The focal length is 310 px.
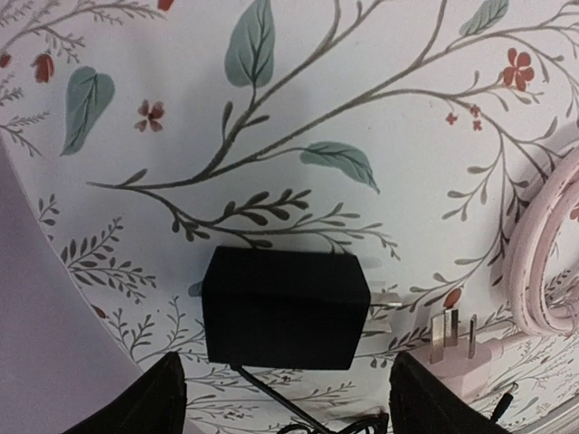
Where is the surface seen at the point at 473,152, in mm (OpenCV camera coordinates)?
(64, -21, 91)

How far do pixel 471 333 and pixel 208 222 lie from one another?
0.359ft

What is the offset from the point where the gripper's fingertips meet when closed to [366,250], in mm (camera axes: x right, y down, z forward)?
(28, -40, 13)

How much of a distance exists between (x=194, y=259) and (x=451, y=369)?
107 mm

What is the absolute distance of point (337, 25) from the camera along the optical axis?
0.077 m

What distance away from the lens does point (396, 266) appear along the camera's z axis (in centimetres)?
10.8

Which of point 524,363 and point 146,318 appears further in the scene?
point 524,363

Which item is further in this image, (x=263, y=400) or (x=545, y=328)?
(x=263, y=400)

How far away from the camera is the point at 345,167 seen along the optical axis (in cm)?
9.4

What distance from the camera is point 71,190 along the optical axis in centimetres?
9.6

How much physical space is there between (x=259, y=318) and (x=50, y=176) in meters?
0.094

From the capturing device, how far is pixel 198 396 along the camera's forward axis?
5.60 inches

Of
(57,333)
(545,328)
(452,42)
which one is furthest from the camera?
(57,333)

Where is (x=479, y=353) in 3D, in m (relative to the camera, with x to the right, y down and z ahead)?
(0.080, 0.058, 0.101)

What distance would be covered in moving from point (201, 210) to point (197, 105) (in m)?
0.034

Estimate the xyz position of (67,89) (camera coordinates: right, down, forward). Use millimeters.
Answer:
(-76, -42, 82)

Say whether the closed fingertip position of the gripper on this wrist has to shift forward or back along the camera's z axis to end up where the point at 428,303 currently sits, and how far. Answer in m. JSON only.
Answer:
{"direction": "forward", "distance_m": 0.024}

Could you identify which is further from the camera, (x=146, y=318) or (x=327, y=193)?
(x=146, y=318)

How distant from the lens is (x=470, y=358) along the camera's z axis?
0.100m

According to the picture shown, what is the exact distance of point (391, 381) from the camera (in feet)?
0.304

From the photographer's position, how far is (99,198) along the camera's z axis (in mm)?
98

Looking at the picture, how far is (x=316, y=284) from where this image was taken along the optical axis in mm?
87

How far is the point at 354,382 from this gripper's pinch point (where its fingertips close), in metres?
0.064

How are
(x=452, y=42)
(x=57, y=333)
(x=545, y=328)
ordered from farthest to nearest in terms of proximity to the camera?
(x=57, y=333) → (x=545, y=328) → (x=452, y=42)

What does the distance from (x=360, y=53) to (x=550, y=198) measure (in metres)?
0.086

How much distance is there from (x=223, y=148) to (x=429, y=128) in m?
0.065

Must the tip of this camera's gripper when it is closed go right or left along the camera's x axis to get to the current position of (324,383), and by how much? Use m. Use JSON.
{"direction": "right", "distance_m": 0.018}
